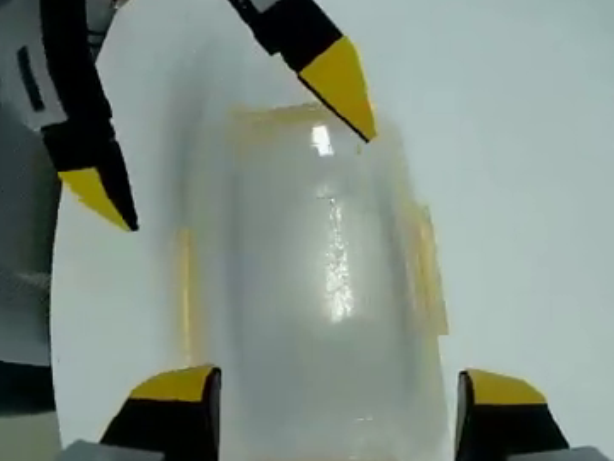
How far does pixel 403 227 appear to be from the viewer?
8.99 inches

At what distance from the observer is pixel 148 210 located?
251 mm

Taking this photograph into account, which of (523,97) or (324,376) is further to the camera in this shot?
(523,97)

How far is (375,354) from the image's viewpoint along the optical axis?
0.683 feet

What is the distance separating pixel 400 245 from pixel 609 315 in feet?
0.58

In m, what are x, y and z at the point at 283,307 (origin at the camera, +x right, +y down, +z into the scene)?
(-0.015, 0.048, 0.222)

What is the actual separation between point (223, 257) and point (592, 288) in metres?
0.27

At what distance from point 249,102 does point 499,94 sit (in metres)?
0.21

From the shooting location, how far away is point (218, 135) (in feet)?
0.86

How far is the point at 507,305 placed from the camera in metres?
0.21

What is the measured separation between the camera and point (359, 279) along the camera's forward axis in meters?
0.22

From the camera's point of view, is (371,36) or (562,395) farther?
(371,36)

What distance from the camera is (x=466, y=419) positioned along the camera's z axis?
79 millimetres

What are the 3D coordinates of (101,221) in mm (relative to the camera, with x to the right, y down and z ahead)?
(-165, -3, 253)

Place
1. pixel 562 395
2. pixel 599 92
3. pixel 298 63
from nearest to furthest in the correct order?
pixel 298 63 → pixel 562 395 → pixel 599 92

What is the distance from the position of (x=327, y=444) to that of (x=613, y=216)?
272 millimetres

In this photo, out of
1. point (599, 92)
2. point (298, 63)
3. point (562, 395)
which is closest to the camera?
point (298, 63)

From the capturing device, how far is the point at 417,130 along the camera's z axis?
9.74 inches

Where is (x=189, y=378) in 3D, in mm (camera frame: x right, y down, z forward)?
(-37, 46, 100)

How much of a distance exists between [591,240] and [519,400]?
0.682ft

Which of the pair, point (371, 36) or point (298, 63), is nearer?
point (298, 63)

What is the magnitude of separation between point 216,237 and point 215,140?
7.7cm

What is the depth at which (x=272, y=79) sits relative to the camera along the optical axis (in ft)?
0.90
